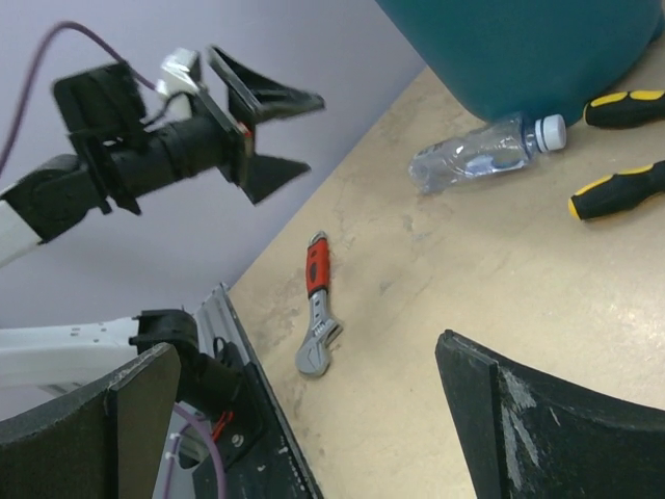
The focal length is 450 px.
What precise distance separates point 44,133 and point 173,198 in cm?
20.8

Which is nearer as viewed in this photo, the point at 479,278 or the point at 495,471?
the point at 495,471

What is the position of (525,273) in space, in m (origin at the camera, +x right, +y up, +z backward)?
(0.163, -0.021, -0.392)

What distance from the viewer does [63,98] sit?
367 mm

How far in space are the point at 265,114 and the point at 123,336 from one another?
273 mm

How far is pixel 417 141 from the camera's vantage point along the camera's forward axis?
0.650 metres

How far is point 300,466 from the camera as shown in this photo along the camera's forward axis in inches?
15.88

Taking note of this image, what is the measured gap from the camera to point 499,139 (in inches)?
18.62

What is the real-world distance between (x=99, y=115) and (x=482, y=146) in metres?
0.376

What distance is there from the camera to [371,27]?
2.562 ft

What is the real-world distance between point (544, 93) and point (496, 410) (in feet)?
1.442

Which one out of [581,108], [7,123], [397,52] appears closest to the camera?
[581,108]

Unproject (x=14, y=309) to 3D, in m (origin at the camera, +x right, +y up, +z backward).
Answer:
(-0.525, -0.098, -0.705)

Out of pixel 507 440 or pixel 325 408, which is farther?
pixel 325 408

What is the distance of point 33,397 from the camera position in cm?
73.4

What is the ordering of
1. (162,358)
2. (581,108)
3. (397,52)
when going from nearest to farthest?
(162,358), (581,108), (397,52)

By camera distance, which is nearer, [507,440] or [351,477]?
[507,440]

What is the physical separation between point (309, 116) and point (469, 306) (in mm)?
499

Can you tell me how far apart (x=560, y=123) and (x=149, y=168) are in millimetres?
389

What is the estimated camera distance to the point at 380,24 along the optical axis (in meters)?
0.786

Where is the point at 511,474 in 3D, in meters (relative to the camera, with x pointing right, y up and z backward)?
(0.036, -0.046, -0.093)

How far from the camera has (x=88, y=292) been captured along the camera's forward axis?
74.3 centimetres

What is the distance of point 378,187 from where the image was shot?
63.9 centimetres
